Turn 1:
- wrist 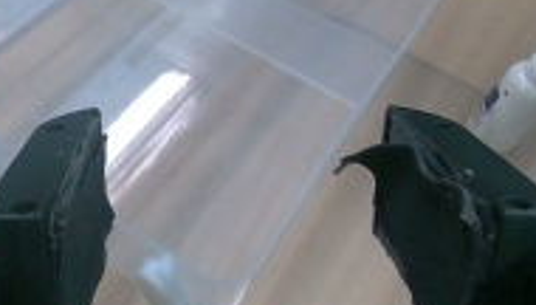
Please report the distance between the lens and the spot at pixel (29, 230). About 0.074 m from the camera.
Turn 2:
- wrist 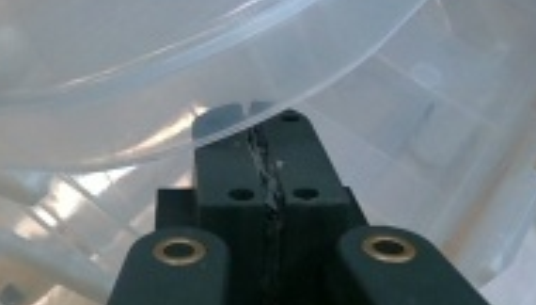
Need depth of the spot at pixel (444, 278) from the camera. Looks like 0.074 m.
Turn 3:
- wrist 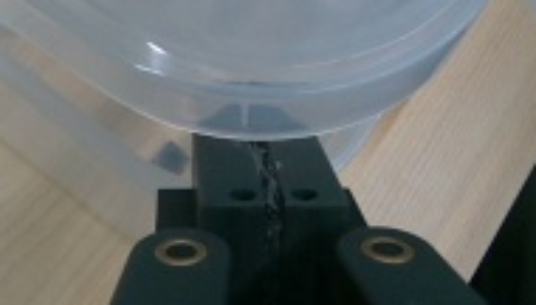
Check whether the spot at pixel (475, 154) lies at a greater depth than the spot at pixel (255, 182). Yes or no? yes
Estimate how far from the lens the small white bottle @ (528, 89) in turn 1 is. The small white bottle @ (528, 89) in turn 1 sits about 0.346 m away.
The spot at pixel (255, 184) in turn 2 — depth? Its depth is about 0.092 m.
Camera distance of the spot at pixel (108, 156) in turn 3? Estimated at 0.215 m.
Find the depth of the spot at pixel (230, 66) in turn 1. That's 0.380 m.
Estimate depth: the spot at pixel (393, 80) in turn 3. Approximately 0.139 m.
